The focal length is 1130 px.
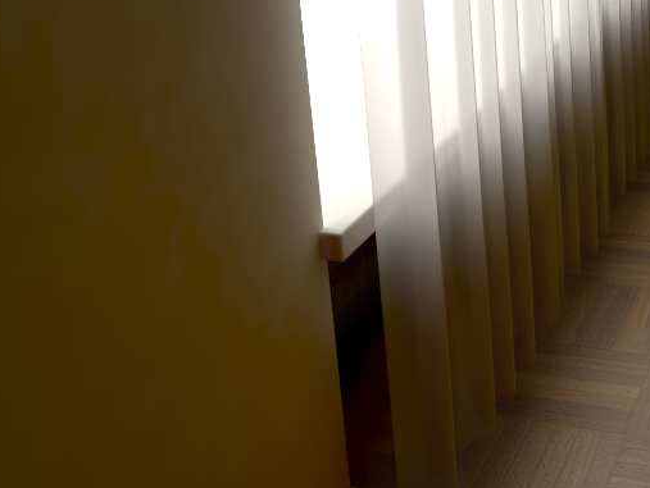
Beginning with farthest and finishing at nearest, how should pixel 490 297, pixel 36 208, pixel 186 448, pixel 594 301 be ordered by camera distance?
pixel 594 301 → pixel 490 297 → pixel 186 448 → pixel 36 208

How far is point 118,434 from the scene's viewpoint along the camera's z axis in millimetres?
1128

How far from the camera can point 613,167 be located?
2610mm

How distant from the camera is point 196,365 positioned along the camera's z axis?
4.06 feet

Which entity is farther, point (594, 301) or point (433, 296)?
point (594, 301)

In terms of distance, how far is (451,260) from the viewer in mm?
1646

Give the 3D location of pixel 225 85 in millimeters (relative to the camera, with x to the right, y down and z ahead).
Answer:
(-109, -172, 1227)

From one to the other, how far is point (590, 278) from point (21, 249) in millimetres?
1586

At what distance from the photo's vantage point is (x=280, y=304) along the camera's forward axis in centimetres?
139

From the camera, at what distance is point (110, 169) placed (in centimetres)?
107

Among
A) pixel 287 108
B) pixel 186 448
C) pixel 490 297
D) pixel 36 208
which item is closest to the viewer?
pixel 36 208

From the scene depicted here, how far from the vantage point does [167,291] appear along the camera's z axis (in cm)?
117

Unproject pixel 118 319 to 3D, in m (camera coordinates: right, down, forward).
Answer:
(-0.19, 0.07, 1.11)

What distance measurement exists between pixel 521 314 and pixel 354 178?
1.55 ft

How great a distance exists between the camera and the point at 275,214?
4.44 ft

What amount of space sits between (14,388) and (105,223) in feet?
0.55

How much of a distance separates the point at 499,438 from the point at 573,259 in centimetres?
53

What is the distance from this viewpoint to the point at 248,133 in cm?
128

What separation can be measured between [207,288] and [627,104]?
5.52 ft

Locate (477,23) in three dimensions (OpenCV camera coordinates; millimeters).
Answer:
(227, -327, 1659)

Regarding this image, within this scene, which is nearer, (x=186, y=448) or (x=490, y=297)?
(x=186, y=448)

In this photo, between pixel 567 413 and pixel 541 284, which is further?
pixel 541 284

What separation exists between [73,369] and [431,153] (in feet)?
1.95
